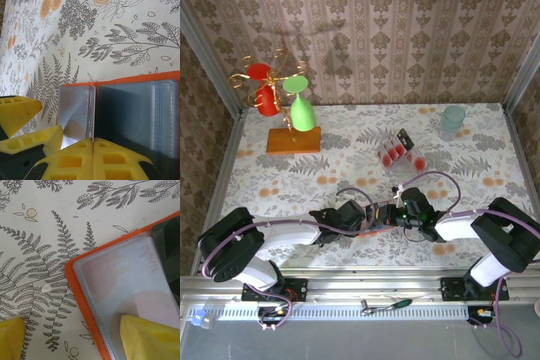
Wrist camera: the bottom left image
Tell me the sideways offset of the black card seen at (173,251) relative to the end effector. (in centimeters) right 6.7 cm
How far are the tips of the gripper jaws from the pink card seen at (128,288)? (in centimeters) 4.4 cm
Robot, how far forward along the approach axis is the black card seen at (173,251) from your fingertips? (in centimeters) 2.3 cm
